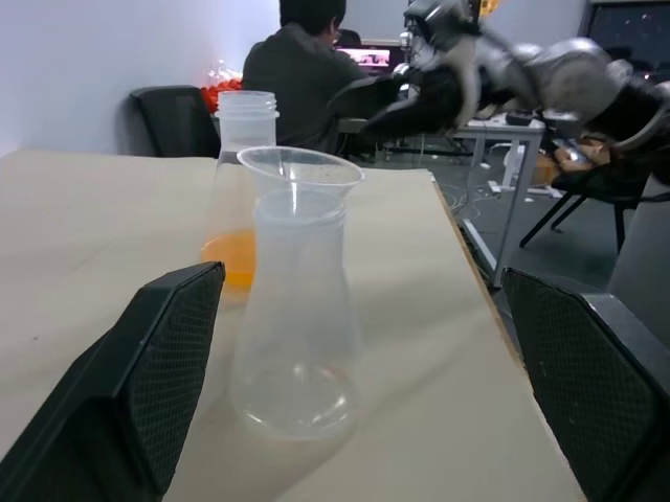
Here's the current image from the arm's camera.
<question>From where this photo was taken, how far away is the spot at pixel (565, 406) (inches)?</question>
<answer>about 3 inches</answer>
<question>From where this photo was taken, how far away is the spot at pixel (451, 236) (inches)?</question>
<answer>about 19 inches</answer>
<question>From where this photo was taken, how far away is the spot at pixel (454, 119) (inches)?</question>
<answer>about 13 inches</answer>
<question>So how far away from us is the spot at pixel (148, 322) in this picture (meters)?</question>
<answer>about 0.07 meters</answer>
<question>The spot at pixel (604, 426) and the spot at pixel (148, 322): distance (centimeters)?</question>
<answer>about 8 centimeters</answer>
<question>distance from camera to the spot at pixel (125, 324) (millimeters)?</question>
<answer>about 66 millimeters</answer>
